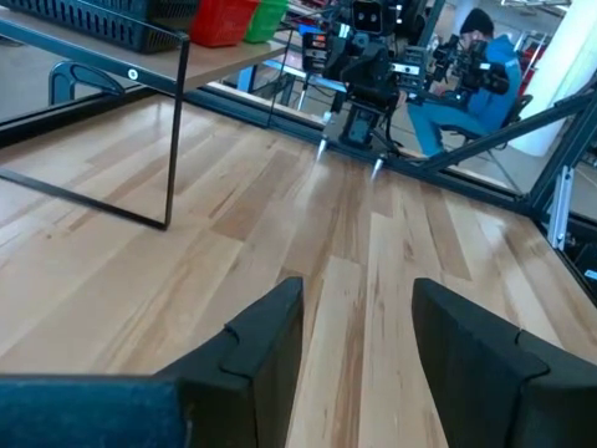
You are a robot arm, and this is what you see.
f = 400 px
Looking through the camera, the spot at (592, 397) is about 4.3 centimeters away.
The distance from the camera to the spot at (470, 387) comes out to 7.2 centimeters.
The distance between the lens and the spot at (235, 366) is 6.2 centimeters.
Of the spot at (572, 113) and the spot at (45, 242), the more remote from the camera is the spot at (572, 113).
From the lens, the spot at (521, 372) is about 5.8 centimeters away.
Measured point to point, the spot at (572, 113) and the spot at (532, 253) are 25.2 centimeters apart.
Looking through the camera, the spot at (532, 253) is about 59.0 centimeters away.
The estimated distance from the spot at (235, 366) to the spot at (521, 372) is 4.3 centimeters.
